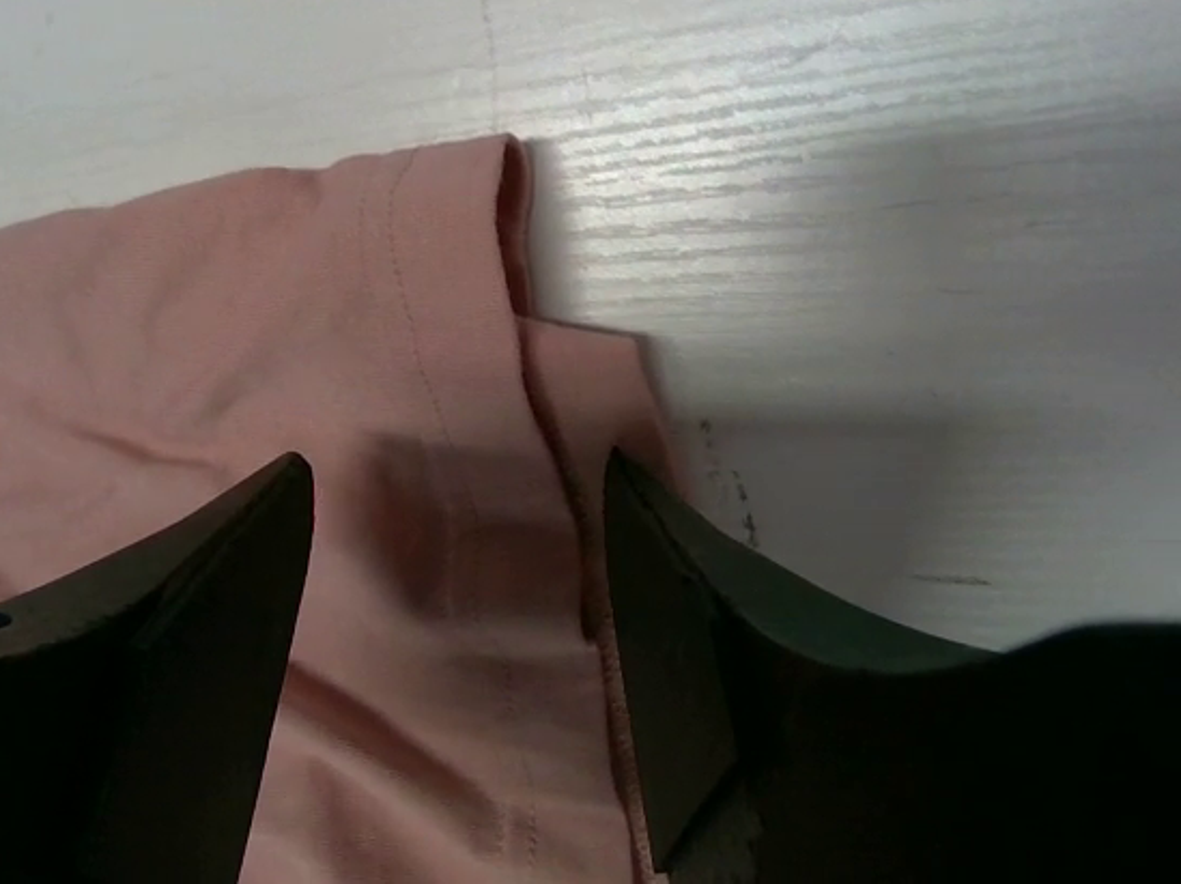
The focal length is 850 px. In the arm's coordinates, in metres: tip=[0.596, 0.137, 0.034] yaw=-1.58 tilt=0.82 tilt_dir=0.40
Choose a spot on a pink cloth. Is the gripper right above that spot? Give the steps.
Pink cloth: pixel (31, 390)
Going straight down, the gripper lands at: (473, 465)
Error right in the picture ≈ -0.110 m
Error up in the picture ≈ 0.007 m
Picture right, in the arm's axes = (cos(yaw), sin(yaw)) = (cos(-1.58), sin(-1.58)) = (-0.009, -1.000)
Picture up, in the arm's axes = (-sin(yaw), cos(yaw)) = (1.000, -0.009)
Move = error right × picture right + error up × picture up = -0.110 × (-0.009, -1.000) + 0.007 × (1.000, -0.009) = (0.008, 0.110) m
Goal = tip + move = (0.596, 0.137) + (0.008, 0.110) = (0.604, 0.247) m
Distance to move = √(0.008² + 0.110²) = 0.110 m
Lined up (within 0.02 m)? 0.110 ≥ 0.02, so no
